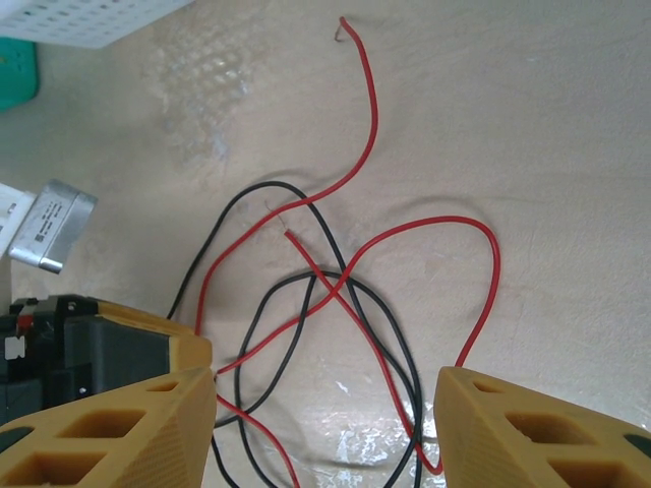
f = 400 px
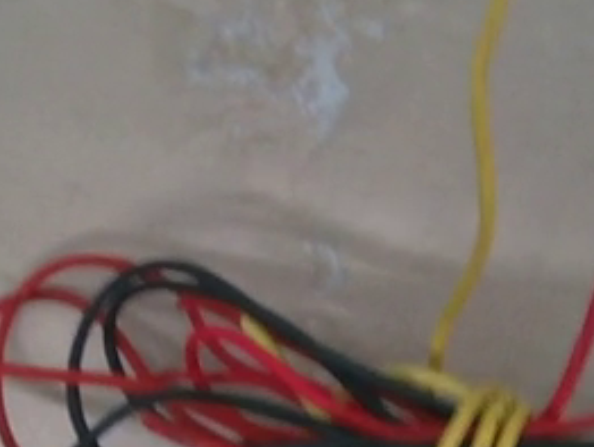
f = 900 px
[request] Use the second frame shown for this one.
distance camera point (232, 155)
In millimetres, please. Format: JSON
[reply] {"value_mm": 224}
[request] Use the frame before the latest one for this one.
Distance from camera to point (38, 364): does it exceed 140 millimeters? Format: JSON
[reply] {"value": true}
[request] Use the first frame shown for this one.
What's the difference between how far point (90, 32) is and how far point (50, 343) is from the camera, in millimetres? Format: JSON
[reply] {"value_mm": 96}
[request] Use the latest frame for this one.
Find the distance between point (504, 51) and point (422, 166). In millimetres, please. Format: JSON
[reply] {"value_mm": 32}
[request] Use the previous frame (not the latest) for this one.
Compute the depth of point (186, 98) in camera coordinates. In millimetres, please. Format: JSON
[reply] {"value_mm": 287}
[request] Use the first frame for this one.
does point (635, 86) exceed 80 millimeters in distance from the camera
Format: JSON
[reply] {"value": true}
